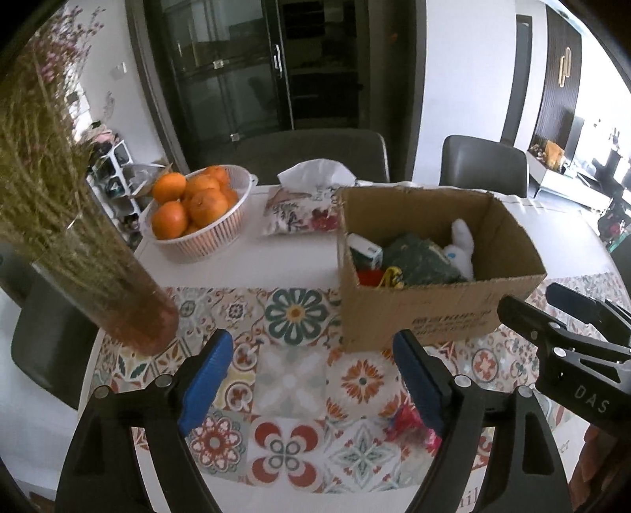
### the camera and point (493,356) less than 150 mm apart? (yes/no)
No.

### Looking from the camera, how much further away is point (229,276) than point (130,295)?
Depth difference is 150 mm.

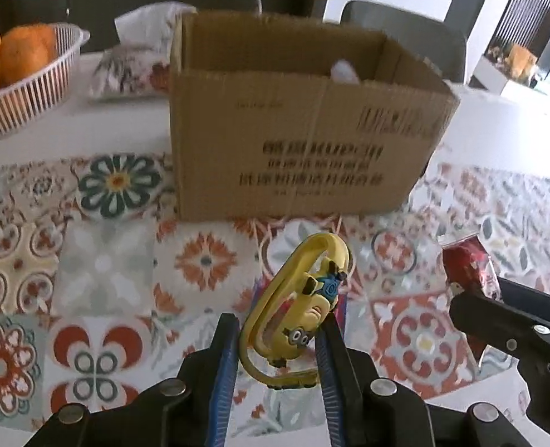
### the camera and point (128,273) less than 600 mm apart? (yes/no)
Yes.

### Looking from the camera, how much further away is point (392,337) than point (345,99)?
Depth difference is 44 mm.

